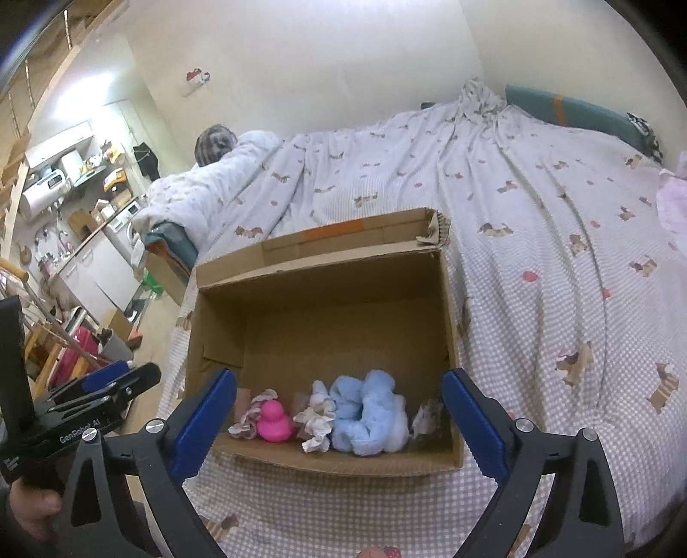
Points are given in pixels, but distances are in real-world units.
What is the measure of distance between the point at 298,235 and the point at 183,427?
15.73 inches

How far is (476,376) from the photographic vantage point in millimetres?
258

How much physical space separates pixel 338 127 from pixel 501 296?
1590 mm

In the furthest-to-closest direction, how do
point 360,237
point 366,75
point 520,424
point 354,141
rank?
1. point 366,75
2. point 354,141
3. point 360,237
4. point 520,424

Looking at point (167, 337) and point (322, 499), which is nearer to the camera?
point (322, 499)

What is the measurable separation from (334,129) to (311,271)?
1596 mm

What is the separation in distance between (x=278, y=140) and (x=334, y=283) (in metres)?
1.22

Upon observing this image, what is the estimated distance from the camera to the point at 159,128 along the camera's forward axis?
7.437 ft

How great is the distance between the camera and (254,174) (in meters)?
0.90

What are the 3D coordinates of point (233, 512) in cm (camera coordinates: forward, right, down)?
(22.3, -13.2, 26.2)

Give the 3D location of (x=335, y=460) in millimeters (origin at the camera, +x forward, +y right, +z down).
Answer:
(209, -5, 149)

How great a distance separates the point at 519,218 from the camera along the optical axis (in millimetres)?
403

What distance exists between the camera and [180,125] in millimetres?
1306

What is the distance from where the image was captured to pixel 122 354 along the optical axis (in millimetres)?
1352

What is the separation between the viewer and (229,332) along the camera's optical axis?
343 millimetres

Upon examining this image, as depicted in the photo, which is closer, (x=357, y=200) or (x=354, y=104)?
(x=357, y=200)

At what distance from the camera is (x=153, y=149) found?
240.0 cm

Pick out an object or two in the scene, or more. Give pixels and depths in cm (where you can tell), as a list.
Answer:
- open cardboard box (449, 300): 20.3 cm
- clear plastic packet (427, 419)
- pink rubber duck (275, 422): 28.0 cm
- beige scrunchie (251, 416): 27.1 cm
- white frilly scrunchie (317, 419): 23.5 cm
- fluffy blue toy (369, 412): 22.9 cm
